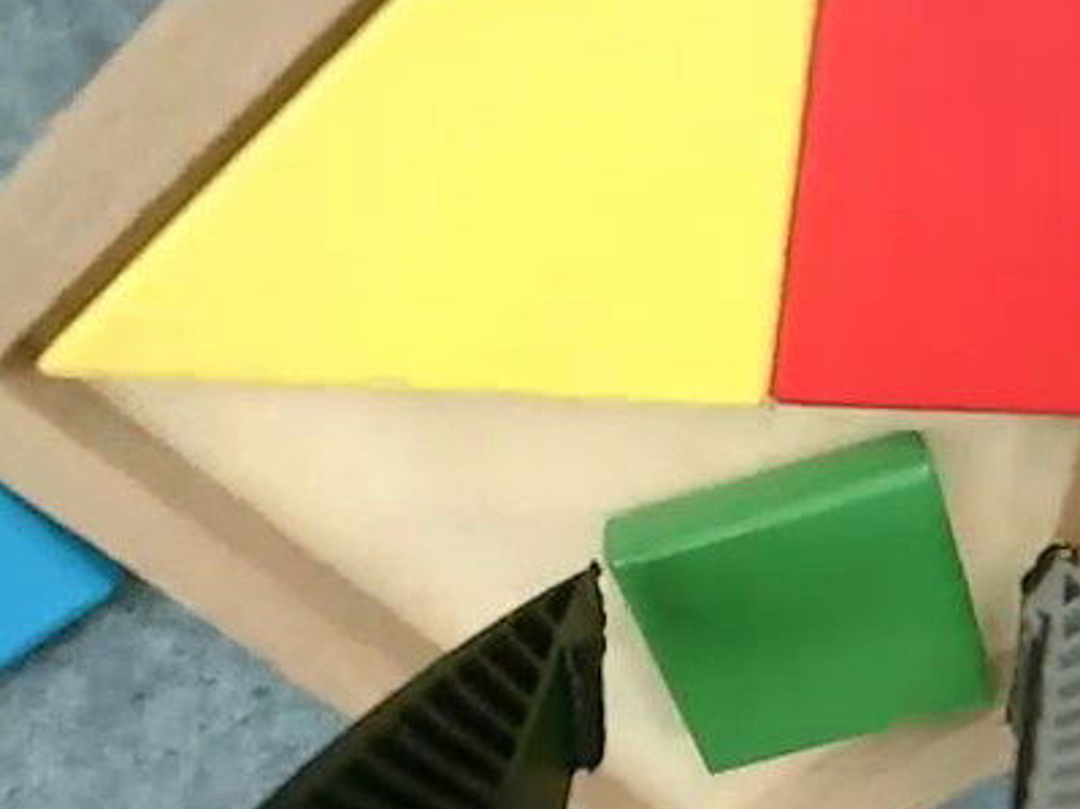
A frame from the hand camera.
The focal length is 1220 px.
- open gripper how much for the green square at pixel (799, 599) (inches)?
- That'd be about 1.3 in.
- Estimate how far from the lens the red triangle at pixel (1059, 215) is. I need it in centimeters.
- Its depth is about 10.8 cm.
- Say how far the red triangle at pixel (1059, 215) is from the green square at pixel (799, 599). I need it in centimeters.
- Close to 4.7 cm.
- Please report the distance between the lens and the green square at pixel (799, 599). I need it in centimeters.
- That's 12.9 cm.
